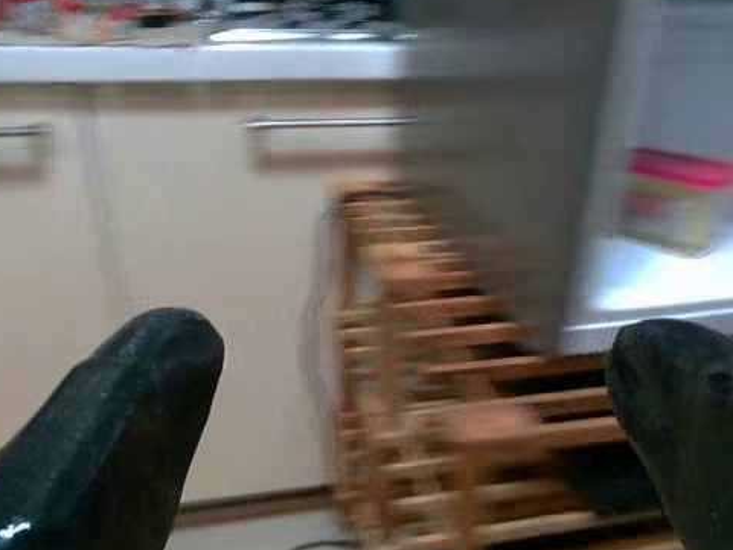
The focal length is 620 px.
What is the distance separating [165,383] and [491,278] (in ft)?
1.48

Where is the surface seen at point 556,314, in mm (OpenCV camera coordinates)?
(135, 28, 432)

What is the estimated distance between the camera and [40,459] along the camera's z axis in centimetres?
6.0

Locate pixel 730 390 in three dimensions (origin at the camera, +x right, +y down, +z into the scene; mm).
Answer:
(43, 14, 71)

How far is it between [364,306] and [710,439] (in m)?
0.77

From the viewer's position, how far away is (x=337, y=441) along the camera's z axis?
96.8 cm

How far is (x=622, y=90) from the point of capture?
14.16 inches

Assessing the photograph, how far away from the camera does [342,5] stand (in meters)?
0.96

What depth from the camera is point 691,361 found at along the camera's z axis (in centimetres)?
8.0

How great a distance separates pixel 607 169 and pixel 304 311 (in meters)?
0.56

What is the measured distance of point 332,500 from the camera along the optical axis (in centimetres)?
104.1

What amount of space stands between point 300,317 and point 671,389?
0.81 meters

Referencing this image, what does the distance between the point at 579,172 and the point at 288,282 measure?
0.53 m

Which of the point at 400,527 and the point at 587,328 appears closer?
the point at 587,328

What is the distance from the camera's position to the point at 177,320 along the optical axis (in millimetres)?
91

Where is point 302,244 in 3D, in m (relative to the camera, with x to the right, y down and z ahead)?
(-0.087, -0.042, 0.837)

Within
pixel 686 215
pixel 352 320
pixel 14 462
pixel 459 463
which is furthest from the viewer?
pixel 352 320

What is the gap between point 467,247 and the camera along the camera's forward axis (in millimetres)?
563

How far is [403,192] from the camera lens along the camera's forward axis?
0.79 m

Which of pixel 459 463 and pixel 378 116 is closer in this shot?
pixel 459 463

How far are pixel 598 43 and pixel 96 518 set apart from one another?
14.41 inches

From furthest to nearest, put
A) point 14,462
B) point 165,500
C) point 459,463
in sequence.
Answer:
point 459,463
point 165,500
point 14,462

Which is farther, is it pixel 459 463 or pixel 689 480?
pixel 459 463
